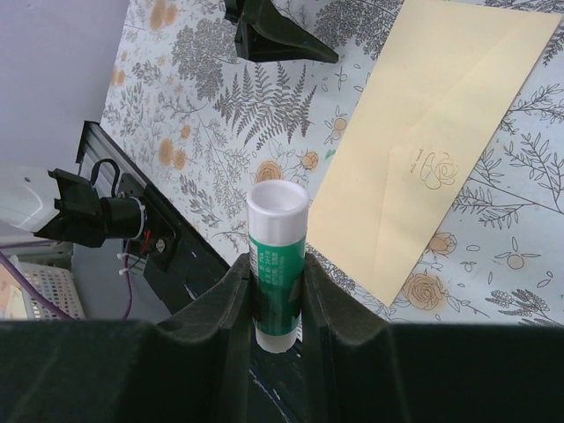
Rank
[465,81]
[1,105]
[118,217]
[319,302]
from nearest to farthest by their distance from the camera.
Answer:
[319,302], [465,81], [118,217], [1,105]

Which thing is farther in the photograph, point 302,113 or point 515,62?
point 302,113

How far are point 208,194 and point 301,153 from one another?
152mm

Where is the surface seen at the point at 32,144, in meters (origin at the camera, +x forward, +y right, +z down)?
(0.663, -0.485, -0.138)

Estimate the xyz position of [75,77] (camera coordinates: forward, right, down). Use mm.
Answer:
(648, -392, -262)

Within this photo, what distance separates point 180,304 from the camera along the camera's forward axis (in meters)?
0.473

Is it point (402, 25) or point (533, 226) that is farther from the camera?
point (402, 25)

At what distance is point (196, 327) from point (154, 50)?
57.0cm

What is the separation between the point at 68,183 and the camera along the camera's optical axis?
434 mm

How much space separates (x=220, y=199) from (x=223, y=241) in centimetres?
5.1

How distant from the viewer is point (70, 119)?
0.682 m

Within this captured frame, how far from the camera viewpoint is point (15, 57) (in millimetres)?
580

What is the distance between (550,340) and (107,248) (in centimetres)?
69.9

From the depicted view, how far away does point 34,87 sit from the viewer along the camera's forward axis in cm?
61.9

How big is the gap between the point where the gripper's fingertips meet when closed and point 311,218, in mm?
182

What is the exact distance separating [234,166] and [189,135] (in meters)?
0.105

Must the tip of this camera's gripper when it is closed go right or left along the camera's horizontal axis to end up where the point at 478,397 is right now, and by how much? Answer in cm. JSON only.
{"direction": "right", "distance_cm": 1.8}

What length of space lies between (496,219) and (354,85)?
0.158 m

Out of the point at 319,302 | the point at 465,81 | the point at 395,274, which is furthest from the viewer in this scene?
the point at 395,274

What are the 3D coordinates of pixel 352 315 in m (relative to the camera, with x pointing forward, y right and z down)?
(0.083, 0.017, 0.024)

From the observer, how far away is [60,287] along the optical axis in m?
0.707

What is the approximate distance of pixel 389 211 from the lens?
0.275 m

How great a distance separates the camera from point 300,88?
0.340 m

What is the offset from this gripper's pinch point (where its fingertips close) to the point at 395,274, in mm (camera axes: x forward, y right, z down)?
(122, 90, 27)

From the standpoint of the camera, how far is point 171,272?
492 millimetres

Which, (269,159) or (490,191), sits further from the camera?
(269,159)

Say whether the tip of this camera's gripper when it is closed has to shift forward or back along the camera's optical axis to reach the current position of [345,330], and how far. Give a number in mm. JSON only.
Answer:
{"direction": "back", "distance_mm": 76}
